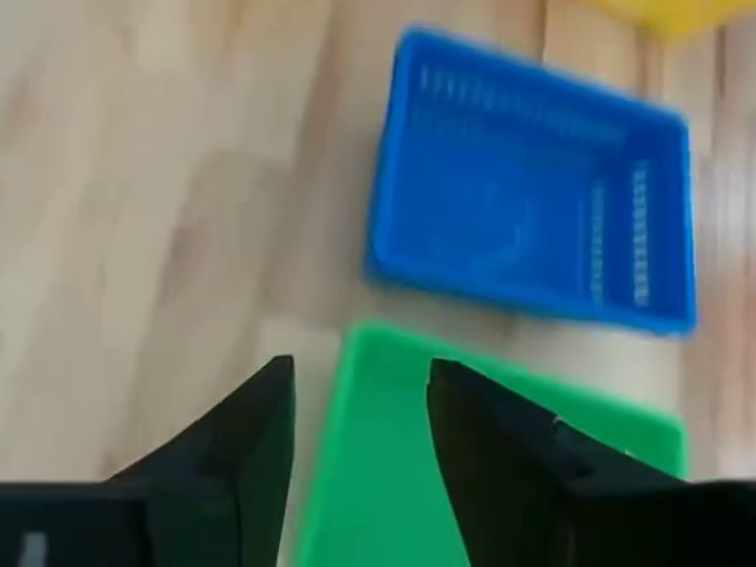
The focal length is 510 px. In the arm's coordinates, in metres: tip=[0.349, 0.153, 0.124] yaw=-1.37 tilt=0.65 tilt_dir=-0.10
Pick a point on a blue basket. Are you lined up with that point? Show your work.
Blue basket: at (531, 199)
Where the gripper would land if it went straight down: (279, 402)
Offset right in the picture ≈ 0.143 m
Offset up in the picture ≈ 0.115 m
Picture right, in the arm's axes = (cos(yaw), sin(yaw)) = (cos(-1.37), sin(-1.37)) = (0.199, -0.980)
Picture up, in the arm's axes = (-sin(yaw), cos(yaw)) = (0.980, 0.199)
Move = offset right × picture right + offset up × picture up = 0.143 × (0.199, -0.980) + 0.115 × (0.980, 0.199) = (0.141, -0.117) m
Goal = tip + move = (0.349, 0.153) + (0.141, -0.117) = (0.490, 0.036) m
Length of the move = √(0.141² + (-0.117)²) = 0.183 m
Lined up (within 0.02 m)? 0.183 ≥ 0.02, so no
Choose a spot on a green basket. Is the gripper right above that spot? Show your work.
Green basket: at (377, 520)
Where the gripper would land if it went straight down: (279, 402)
Offset right in the picture ≈ 0.046 m
Offset up in the picture ≈ -0.053 m
Picture right, in the arm's axes = (cos(yaw), sin(yaw)) = (cos(-1.37), sin(-1.37)) = (0.199, -0.980)
Picture up, in the arm's axes = (-sin(yaw), cos(yaw)) = (0.980, 0.199)
Move = offset right × picture right + offset up × picture up = 0.046 × (0.199, -0.980) + (-0.053) × (0.980, 0.199) = (-0.043, -0.056) m
Goal = tip + move = (0.349, 0.153) + (-0.043, -0.056) = (0.306, 0.097) m
Length of the move = √((-0.043)² + (-0.056)²) = 0.071 m
Lined up (within 0.02 m)? 0.071 ≥ 0.02, so no
